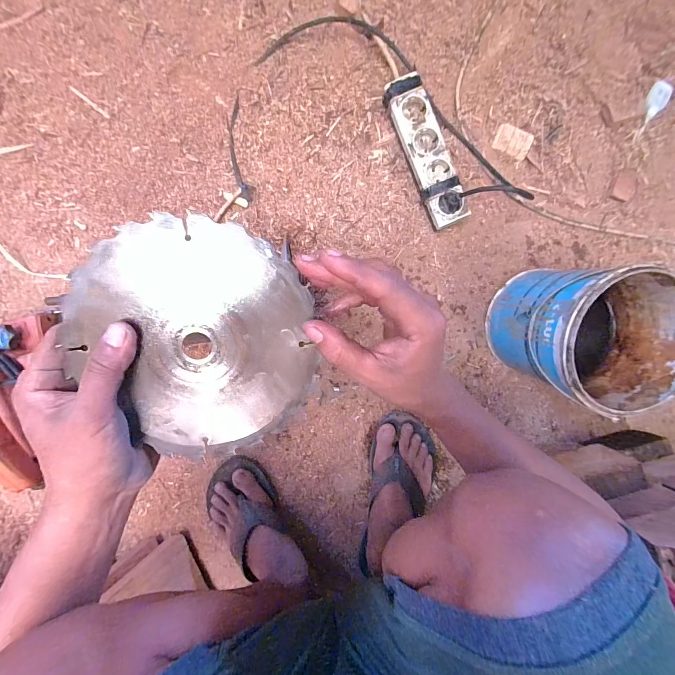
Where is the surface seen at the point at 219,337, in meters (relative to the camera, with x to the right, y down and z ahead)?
(-0.083, 0.000, 0.240)

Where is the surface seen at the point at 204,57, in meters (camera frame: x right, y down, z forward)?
(-0.241, -0.507, 0.617)

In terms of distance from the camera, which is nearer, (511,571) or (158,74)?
(511,571)

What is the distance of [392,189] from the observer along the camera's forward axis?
61.2cm

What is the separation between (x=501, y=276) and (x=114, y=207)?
2.292 ft

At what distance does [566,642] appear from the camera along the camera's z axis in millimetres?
145

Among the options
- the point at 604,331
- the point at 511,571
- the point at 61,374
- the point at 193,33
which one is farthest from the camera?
the point at 193,33

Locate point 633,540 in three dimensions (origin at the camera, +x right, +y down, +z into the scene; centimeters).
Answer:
(15.3, 10.5, 17.6)

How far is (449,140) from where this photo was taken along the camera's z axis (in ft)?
2.022

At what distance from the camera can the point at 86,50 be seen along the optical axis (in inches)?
24.02

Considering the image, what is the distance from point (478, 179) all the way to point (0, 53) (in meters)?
0.882

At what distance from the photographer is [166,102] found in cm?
60.7

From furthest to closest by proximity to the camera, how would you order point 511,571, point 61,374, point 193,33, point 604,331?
point 193,33, point 604,331, point 61,374, point 511,571

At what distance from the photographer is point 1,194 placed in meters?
0.592

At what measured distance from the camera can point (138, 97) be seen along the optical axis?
0.606m

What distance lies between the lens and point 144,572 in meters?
0.523

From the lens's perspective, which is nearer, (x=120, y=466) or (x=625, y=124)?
(x=120, y=466)

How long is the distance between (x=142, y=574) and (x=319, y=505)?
286 millimetres

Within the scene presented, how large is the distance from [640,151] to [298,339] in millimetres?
804

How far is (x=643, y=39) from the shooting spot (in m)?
0.660

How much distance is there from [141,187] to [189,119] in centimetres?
14.8

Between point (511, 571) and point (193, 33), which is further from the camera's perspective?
point (193, 33)

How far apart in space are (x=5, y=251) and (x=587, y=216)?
3.376 ft
